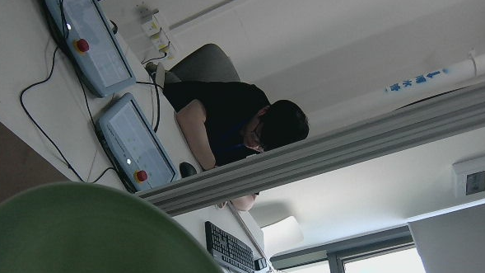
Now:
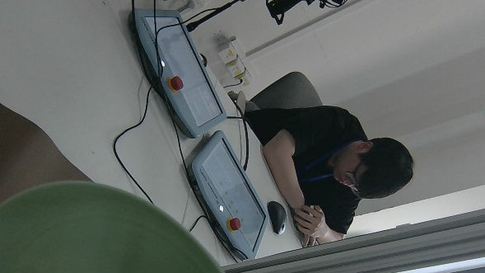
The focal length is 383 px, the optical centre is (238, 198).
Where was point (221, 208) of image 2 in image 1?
[128, 161]
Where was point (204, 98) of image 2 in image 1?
[113, 62]
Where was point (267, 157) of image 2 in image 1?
[180, 123]
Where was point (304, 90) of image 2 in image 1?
[220, 63]
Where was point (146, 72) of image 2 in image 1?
[52, 34]
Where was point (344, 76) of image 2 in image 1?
[264, 53]
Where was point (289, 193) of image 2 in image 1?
[201, 156]
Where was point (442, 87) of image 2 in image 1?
[350, 67]
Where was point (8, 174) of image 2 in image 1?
out of view
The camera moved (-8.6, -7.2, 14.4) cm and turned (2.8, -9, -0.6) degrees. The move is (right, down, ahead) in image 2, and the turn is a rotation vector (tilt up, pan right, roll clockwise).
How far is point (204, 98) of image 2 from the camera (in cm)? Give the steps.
Same point in image 1: (113, 62)
Lens distortion: small
Corrected for the turn = (113, 62) rotated by (-2.8, 9, 0.6) degrees = (179, 86)
Parallax in x = 179 − 204 = -25 px
Pixels from centre = 179 − 238 = -59 px
Depth = (focal length × move right − pixels from centre × move ahead) ÷ parallax = (383 × (-8.6) − (-59) × 14.4) ÷ (-25) = (-3293.8 − (-849.6)) ÷ (-25) = -2444.2 ÷ (-25) = 97.8 cm
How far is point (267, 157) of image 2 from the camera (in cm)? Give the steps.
Same point in image 1: (180, 123)
Lens distortion: small
Corrected for the turn = (180, 123) rotated by (-2.8, 9, 0.6) degrees = (242, 143)
Parallax in x = 242 − 267 = -25 px
Pixels from centre = 242 − 238 = 4 px
Depth = (focal length × move right − pixels from centre × move ahead) ÷ parallax = (383 × (-8.6) − 4 × 14.4) ÷ (-25) = (-3293.8 − 57.6) ÷ (-25) = -3351.4 ÷ (-25) = 134.1 cm
